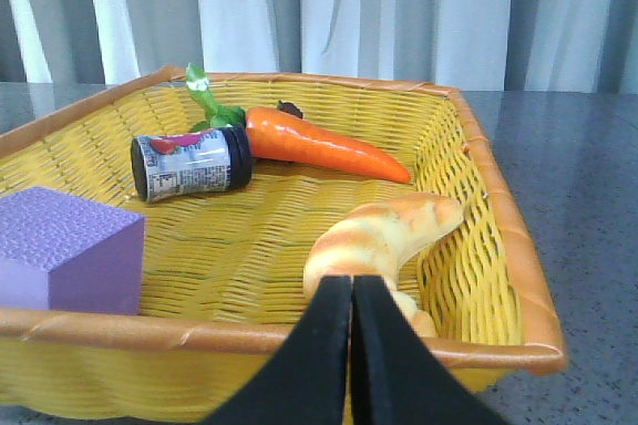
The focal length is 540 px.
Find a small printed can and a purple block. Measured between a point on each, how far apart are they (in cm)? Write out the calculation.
Small printed can: at (207, 161), depth ≈ 39.2 cm
Purple block: at (70, 249), depth ≈ 22.9 cm
Difference in the image plane ≈ 4.5 cm
Depth difference = 39.2 − 22.9 = 16.3 cm
Total distance = √(difference in the image plane² + depth difference²) = √(4.5² + 16.3²) = 16.9 cm
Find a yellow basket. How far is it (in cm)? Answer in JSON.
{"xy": [223, 300], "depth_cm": 30.4}
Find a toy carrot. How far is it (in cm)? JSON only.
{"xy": [279, 136], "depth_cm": 42.8}
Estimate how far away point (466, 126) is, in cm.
39.2
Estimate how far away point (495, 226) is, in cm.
25.6
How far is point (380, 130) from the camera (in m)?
0.521
